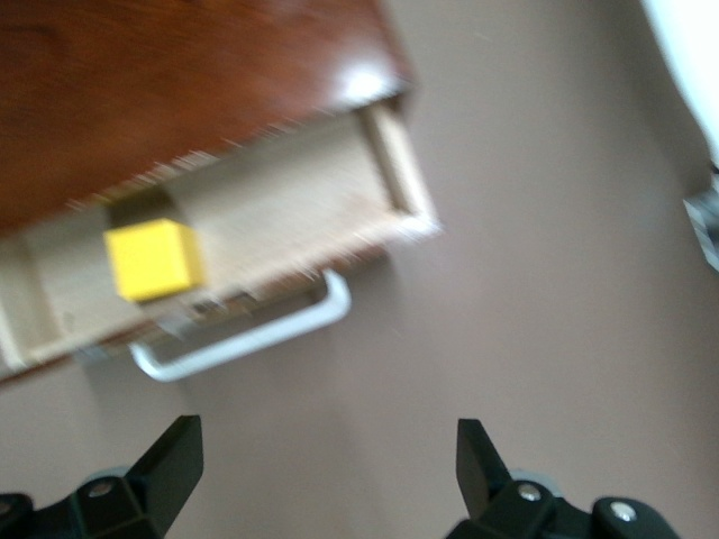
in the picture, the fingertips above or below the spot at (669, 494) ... above
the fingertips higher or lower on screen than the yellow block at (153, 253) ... lower
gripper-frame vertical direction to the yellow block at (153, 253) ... up
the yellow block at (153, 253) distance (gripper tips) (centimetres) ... 22.4
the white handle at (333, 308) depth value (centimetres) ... 34.5
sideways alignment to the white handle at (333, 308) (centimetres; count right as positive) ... -1.1
